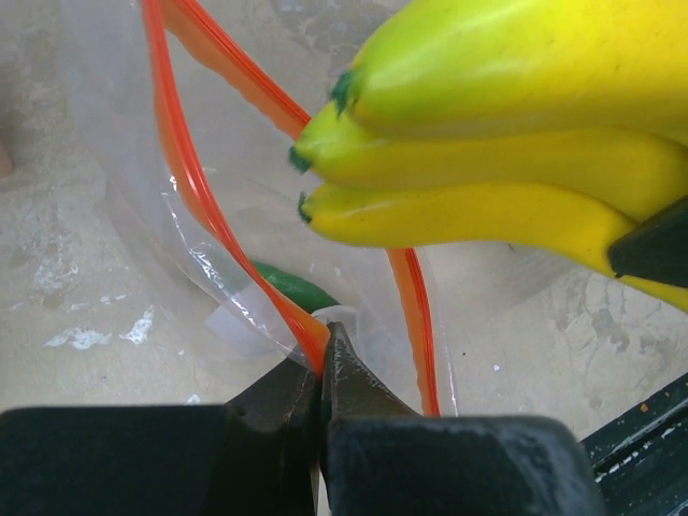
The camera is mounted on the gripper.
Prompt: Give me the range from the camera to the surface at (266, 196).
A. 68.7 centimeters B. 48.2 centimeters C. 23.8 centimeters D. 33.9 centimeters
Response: D.

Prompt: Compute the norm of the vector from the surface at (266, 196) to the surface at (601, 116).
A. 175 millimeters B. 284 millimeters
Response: B.

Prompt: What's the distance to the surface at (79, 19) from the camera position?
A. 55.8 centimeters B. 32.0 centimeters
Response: B.

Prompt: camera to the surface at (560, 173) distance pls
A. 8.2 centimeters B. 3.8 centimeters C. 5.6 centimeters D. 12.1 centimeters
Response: D.

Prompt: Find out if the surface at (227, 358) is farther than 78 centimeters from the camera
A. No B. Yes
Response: A.

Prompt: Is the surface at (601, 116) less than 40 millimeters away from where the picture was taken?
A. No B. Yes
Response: A.

